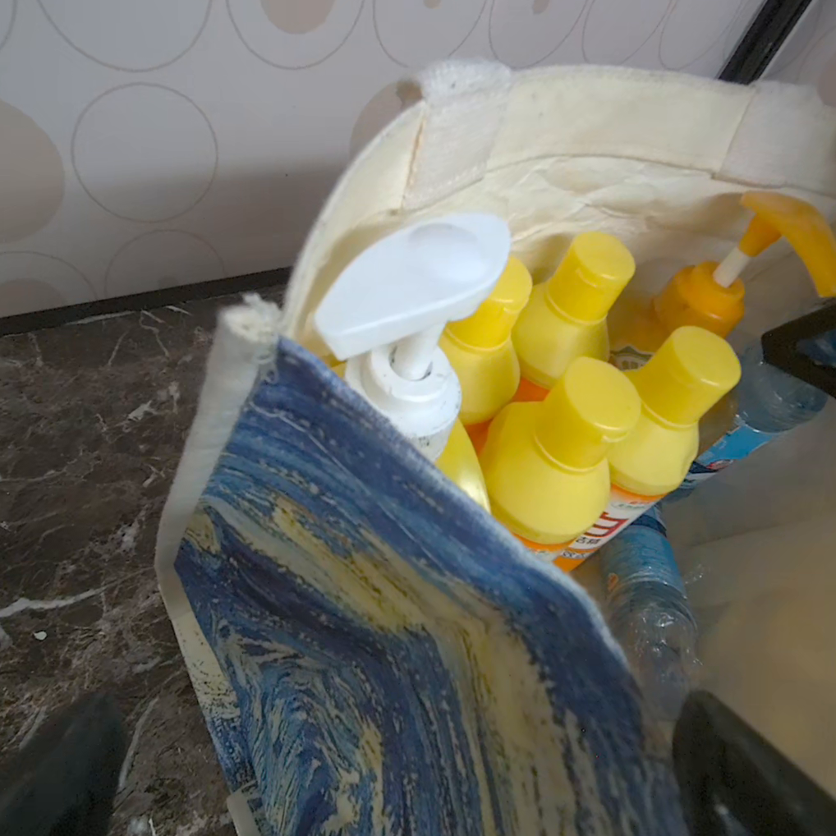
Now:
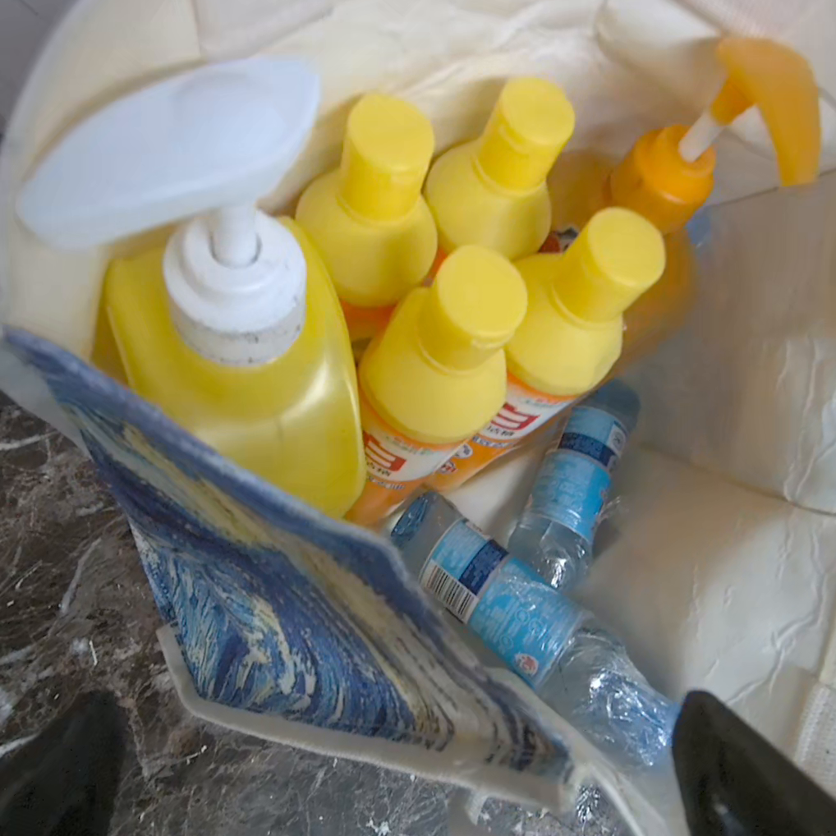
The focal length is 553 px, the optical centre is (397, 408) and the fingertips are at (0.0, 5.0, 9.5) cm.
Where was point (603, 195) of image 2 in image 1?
[649, 320]
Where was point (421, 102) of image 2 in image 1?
[512, 254]
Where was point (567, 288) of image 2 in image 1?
[653, 394]
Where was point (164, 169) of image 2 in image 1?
[413, 293]
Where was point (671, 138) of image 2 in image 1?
[705, 270]
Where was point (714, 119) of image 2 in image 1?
[743, 252]
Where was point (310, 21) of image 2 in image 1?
[465, 186]
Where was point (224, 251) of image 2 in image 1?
[406, 367]
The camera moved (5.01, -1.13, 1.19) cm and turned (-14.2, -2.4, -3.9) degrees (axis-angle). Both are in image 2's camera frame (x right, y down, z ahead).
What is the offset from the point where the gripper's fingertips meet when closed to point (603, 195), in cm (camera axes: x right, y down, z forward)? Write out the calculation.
Same point in image 1: (649, 320)
Lens distortion: small
Without the rotation = (649, 320) rotated by (14.2, 2.4, 3.9) degrees = (708, 188)
Shift in x = 708 - 603 = 105 px
Pixels from centre = 708 - 397 = 311 px
Depth = (focal length * move right - pixels from centre * move ahead) / shift = (553 * 5.01 - 311 * 1.19) / 105 = (2770.53 - 370.09) / 105 = 2400.44 / 105 = 22.9 cm
Right of the camera ~ 8.6 cm
Down from the camera ~ -8.3 cm
Offset = (right, down, depth) - fingertips = (8.6, -8.3, 22.9) - (0.0, 5.0, 9.5) = (8.6, -13.3, 13.4) cm
Would closing now pinch that exact spot? no
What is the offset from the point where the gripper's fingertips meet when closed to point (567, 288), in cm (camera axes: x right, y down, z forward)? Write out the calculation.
Same point in image 1: (653, 394)
Lens distortion: small
Without the rotation = (653, 394) rotated by (14.2, 2.4, 3.9) degrees = (696, 271)
Shift in x = 696 - 567 = 129 px
Pixels from centre = 696 - 397 = 299 px
Depth = (focal length * move right - pixels from centre * move ahead) / shift = (553 * 5.01 - 299 * 1.19) / 129 = (2770.53 - 355.81) / 129 = 2414.72 / 129 = 18.7 cm
Right of the camera ~ 5.8 cm
Down from the camera ~ -3.8 cm
Offset = (right, down, depth) - fingertips = (5.8, -3.8, 18.7) - (0.0, 5.0, 9.5) = (5.8, -8.8, 9.2) cm
Would closing now pinch that exact spot? no
